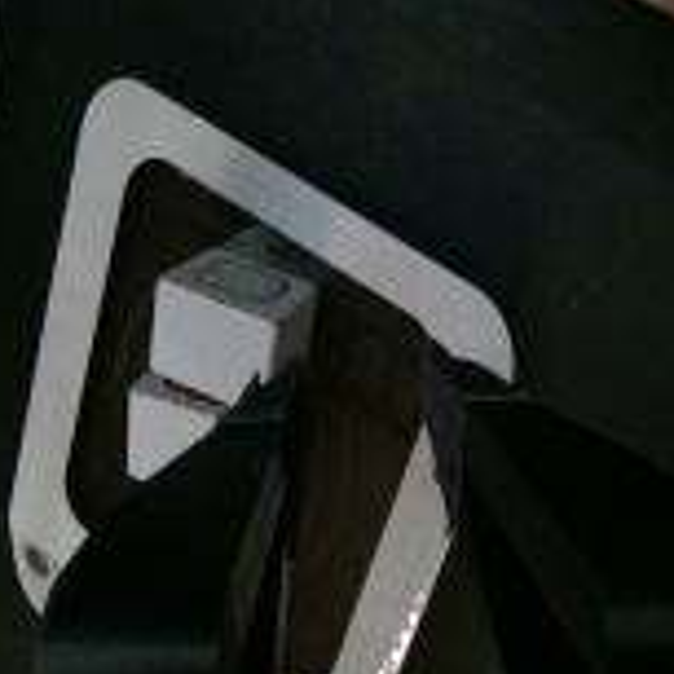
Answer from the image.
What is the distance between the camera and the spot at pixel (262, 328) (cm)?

19.4 centimeters

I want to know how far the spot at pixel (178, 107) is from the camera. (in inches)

9.2 inches

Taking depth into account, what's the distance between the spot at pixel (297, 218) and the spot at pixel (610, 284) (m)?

0.099 meters

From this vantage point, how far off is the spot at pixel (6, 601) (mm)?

346 millimeters

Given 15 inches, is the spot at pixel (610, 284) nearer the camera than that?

yep

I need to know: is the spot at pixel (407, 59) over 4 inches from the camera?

yep

